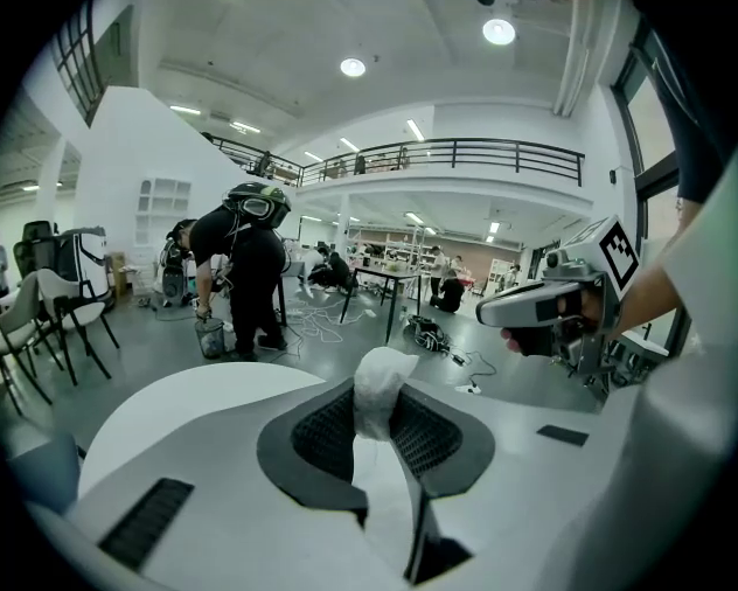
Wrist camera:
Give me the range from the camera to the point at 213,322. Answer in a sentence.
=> The point at 213,322 sits 1411 mm from the camera.
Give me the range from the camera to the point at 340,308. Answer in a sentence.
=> The point at 340,308 sits 3405 mm from the camera.
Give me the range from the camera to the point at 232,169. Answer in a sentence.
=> The point at 232,169 sits 3277 mm from the camera.
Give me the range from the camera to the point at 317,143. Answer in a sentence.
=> The point at 317,143 sits 7172 mm from the camera.
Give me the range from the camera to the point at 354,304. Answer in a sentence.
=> The point at 354,304 sits 3778 mm from the camera.
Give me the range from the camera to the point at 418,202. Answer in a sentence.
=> The point at 418,202 sits 5094 mm from the camera.
